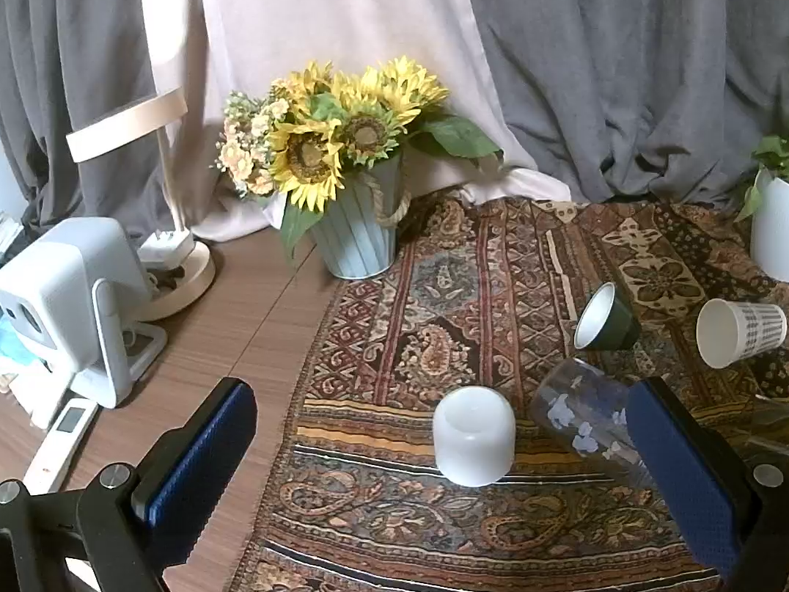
How far are the white cup at pixel [472, 435] and the patterned cloth at pixel [416, 584] from each other? Answer in millimetres. Digits only.
123
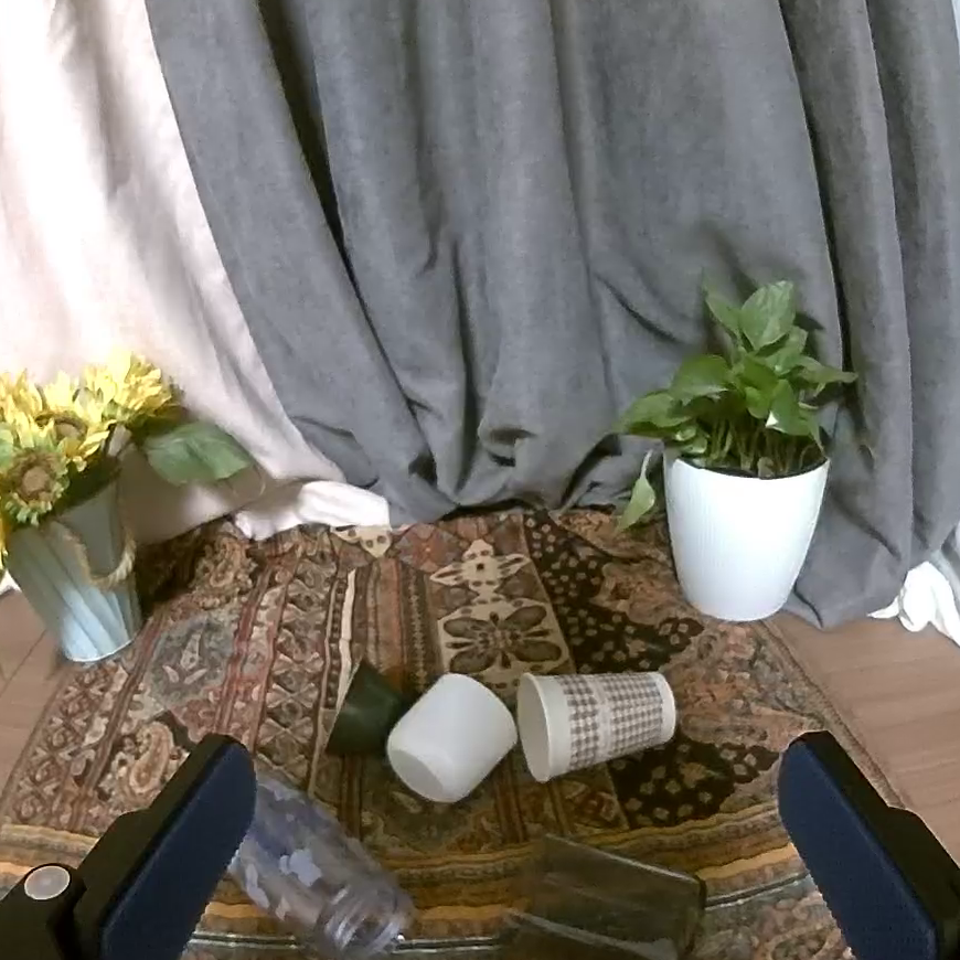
How far are the rug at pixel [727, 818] and the white cup at pixel [449, 748] from each other? Answer in millimetres. Digits only.
184
